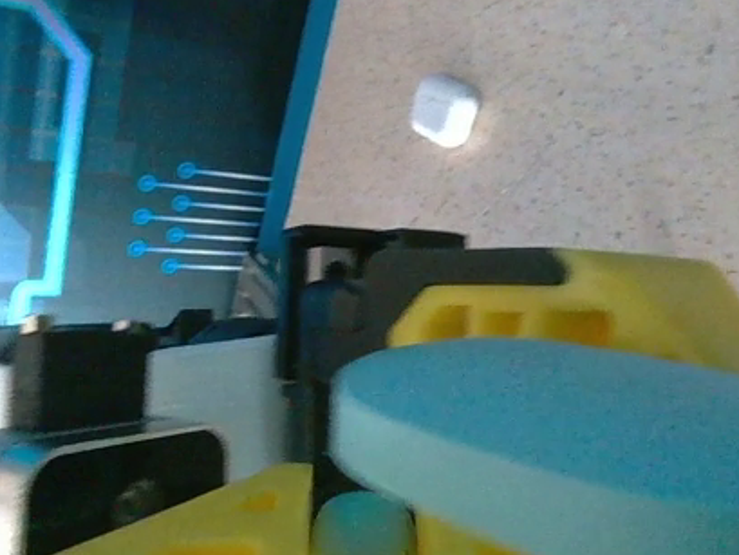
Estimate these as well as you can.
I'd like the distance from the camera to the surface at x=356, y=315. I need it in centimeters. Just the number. 13.2
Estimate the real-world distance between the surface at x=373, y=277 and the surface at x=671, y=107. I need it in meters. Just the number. 0.296
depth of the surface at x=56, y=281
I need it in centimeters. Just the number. 71.9
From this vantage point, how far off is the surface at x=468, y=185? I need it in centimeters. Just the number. 49.4
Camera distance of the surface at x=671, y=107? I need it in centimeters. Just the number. 36.4
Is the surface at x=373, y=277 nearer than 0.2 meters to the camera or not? yep
